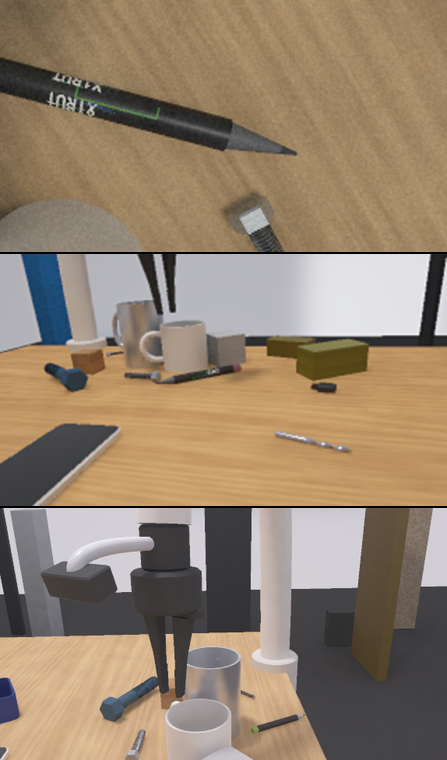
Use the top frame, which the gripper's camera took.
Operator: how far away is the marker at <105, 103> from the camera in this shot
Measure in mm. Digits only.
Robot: 221
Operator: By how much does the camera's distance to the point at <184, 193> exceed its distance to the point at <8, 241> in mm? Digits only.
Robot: 52
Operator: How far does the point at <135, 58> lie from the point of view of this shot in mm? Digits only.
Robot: 233
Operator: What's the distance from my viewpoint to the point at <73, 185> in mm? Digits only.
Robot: 238
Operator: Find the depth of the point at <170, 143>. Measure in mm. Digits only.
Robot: 241
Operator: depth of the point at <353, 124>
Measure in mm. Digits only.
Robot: 250
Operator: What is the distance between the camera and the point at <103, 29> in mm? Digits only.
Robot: 229
